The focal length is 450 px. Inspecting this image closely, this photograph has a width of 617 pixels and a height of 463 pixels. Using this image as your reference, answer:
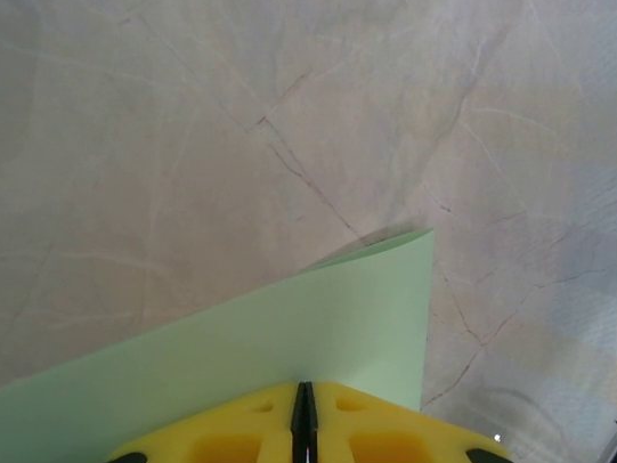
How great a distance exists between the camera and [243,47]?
66mm

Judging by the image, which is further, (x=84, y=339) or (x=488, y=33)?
(x=488, y=33)

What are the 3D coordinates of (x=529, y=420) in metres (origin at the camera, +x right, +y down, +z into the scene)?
(0.101, 0.086, 0.204)

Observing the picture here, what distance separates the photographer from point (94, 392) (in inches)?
2.49

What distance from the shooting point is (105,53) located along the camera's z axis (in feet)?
0.176

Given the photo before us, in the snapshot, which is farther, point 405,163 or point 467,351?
point 467,351

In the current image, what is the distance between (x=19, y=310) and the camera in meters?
0.054

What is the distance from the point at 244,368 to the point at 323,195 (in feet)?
0.115

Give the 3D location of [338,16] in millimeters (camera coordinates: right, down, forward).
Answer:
(5, -36, 75)

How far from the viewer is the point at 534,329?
6.95 inches

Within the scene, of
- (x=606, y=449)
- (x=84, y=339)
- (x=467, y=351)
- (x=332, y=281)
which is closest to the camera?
(x=84, y=339)

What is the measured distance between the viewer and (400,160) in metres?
0.096

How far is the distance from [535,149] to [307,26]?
0.096 m

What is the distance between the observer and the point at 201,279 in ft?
0.232

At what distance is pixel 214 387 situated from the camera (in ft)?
0.256

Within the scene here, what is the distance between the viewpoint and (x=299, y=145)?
0.077 meters

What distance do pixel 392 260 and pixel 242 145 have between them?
48 millimetres

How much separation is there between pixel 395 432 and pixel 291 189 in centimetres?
4.3

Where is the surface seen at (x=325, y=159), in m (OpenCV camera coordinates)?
(0.003, -0.013, 0.082)

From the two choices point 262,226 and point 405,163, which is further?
point 405,163

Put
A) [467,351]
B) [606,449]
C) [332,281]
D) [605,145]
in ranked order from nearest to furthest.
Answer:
[332,281] < [467,351] < [605,145] < [606,449]

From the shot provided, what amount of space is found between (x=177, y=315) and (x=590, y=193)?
17.5 centimetres

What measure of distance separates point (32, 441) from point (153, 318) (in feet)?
0.073
